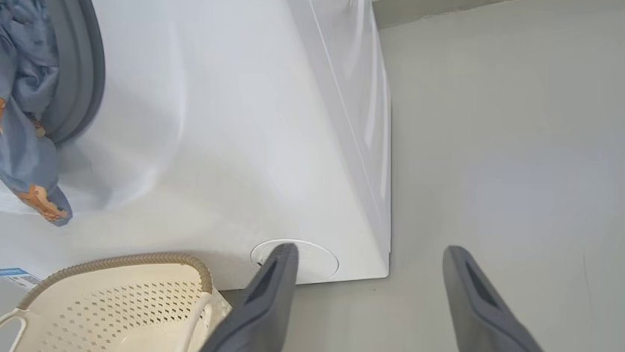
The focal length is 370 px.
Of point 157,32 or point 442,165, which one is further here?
point 442,165

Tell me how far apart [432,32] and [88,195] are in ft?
2.575

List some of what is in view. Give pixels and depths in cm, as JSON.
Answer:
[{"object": "grey rubber gasket", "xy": [84, 38], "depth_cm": 28.6}]

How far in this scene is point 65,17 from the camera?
274mm

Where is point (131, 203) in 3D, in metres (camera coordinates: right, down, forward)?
(-0.184, 0.028, 0.399)

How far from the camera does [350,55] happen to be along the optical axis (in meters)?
0.382

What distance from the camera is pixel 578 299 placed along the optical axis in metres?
0.368

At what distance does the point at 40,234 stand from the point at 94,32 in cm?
31.0

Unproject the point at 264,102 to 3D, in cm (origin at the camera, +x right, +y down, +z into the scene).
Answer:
(-3.4, -5.4, 28.0)

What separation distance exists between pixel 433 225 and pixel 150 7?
0.415 metres

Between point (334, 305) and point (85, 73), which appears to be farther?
point (334, 305)

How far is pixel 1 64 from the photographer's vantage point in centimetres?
31.5

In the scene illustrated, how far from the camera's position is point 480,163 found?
0.548 m

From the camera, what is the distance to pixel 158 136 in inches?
13.47

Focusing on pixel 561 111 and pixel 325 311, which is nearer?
pixel 325 311

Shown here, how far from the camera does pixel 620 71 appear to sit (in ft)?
1.873

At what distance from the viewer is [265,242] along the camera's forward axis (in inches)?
16.46

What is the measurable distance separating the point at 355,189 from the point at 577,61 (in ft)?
1.900
